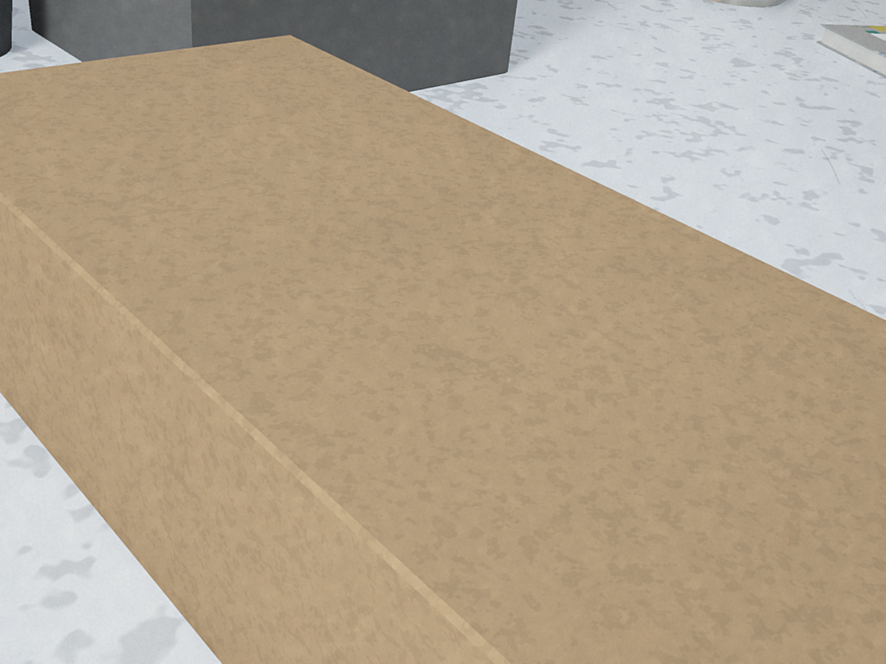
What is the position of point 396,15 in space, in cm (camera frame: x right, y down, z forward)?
(-1.8, -12.2, 38.5)

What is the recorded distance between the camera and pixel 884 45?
51.6 cm

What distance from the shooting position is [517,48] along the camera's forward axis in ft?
1.573

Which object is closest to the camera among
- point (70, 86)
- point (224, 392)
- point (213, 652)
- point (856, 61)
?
point (224, 392)

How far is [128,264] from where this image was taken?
0.525 ft

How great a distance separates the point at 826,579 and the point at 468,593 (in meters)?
0.042

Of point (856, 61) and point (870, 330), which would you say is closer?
point (870, 330)

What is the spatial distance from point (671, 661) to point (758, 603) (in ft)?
0.048

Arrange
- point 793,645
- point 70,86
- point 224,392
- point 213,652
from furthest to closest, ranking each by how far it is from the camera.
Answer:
point 70,86, point 213,652, point 224,392, point 793,645

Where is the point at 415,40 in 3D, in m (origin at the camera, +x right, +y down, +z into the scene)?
(-0.011, -0.116, 0.397)

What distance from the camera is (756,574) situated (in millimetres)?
115

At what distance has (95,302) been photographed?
0.510ft

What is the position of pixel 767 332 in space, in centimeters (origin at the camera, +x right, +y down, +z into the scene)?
(5.3, 0.0, 16.2)

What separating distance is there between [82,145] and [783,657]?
6.25 inches

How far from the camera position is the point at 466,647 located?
104 millimetres

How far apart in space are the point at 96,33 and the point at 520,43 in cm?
20.2

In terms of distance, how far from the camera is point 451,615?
0.105m

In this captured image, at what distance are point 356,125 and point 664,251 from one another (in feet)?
0.255

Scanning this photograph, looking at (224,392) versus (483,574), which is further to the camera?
(224,392)

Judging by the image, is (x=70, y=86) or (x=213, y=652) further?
(x=70, y=86)

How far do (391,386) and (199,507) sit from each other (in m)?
0.035

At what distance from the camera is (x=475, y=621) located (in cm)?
10.4

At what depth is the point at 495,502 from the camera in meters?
0.121
